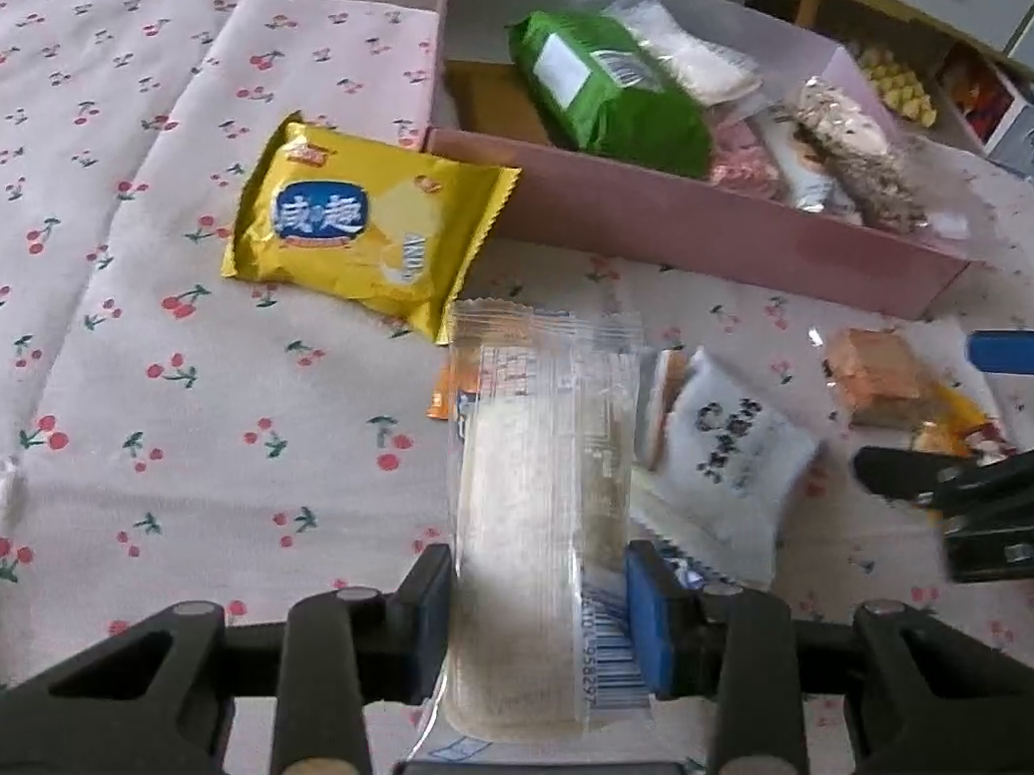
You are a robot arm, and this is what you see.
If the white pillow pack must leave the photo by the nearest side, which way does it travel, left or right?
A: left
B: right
B
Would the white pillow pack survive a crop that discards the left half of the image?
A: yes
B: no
A
